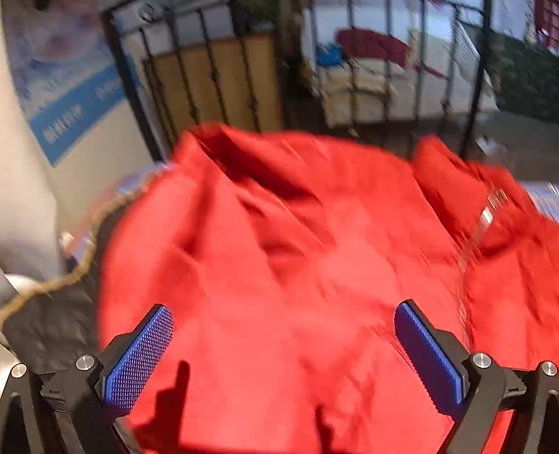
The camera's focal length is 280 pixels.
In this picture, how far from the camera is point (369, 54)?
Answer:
1340 millimetres
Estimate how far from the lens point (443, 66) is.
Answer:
1356 millimetres
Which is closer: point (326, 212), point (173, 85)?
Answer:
point (326, 212)
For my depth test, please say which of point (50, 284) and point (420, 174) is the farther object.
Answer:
point (420, 174)
